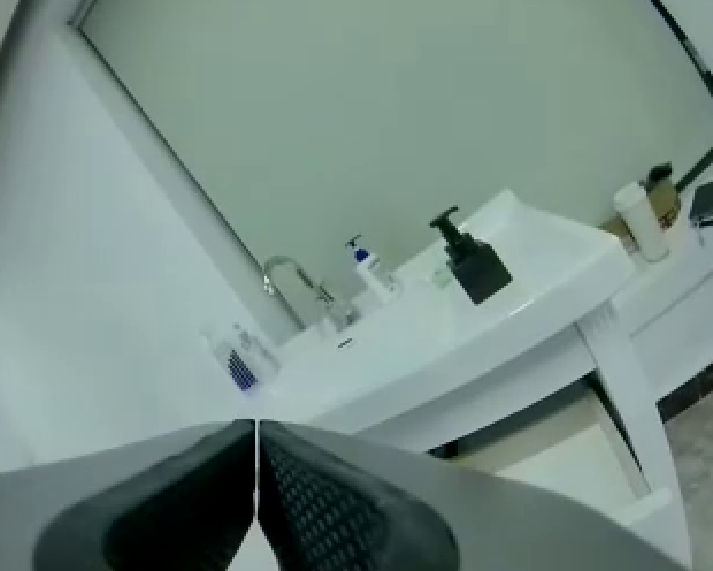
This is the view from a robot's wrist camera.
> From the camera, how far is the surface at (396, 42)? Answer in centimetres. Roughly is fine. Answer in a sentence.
The range from the camera to the surface at (396, 42) is 87 centimetres.
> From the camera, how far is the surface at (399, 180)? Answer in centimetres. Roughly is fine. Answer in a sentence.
The range from the camera to the surface at (399, 180) is 101 centimetres.
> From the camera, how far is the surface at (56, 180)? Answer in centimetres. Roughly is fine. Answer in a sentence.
The range from the camera to the surface at (56, 180) is 106 centimetres.
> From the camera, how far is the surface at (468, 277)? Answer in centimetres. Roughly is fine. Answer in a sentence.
The range from the camera to the surface at (468, 277) is 51 centimetres.
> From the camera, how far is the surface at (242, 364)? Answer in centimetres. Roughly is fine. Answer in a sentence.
The range from the camera to the surface at (242, 364) is 97 centimetres.
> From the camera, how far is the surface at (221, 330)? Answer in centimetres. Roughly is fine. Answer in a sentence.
The range from the camera to the surface at (221, 330) is 96 centimetres.
